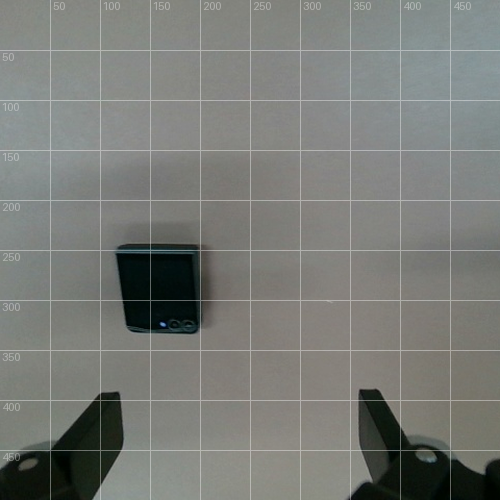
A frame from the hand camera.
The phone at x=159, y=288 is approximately 7 cm in width.
